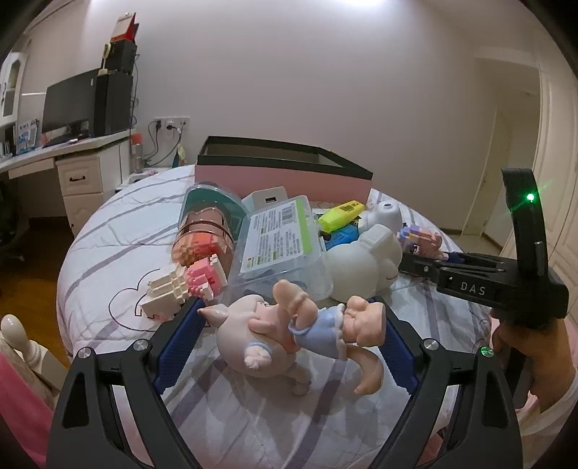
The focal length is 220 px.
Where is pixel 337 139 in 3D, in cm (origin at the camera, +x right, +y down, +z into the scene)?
(39.6, -71.7, 149.3)

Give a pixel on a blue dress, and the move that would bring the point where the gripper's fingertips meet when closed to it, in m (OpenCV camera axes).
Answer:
(323, 332), offset (0.016, 0.002, -0.051)

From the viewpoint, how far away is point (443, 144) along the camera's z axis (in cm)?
170.5

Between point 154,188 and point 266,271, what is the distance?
0.259 m

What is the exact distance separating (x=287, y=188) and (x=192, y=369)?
0.874 ft

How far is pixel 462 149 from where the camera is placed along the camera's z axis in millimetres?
1781

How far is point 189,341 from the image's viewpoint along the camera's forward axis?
8.4 centimetres

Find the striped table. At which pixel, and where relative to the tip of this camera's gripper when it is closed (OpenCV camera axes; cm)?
[119, 231], offset (-16.2, -4.1, 4.8)

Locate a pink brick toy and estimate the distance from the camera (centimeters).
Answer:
[184, 285], 11.1 centimeters

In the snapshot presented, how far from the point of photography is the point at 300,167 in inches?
11.95

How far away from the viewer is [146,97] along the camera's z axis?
100.6 cm

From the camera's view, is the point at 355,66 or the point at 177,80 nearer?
the point at 177,80

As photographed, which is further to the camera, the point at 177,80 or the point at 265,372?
the point at 177,80

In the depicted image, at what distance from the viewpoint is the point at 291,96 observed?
4.117 feet

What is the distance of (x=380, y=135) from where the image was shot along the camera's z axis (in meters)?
1.540

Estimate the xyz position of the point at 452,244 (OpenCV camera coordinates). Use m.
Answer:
(0.277, 0.011, 0.289)

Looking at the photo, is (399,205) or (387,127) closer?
(399,205)

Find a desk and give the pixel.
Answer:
[54, 151]

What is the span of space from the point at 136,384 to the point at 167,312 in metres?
0.063

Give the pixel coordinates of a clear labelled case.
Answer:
(282, 242)

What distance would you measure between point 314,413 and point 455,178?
9.377 feet

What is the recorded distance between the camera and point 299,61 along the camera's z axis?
1131 mm
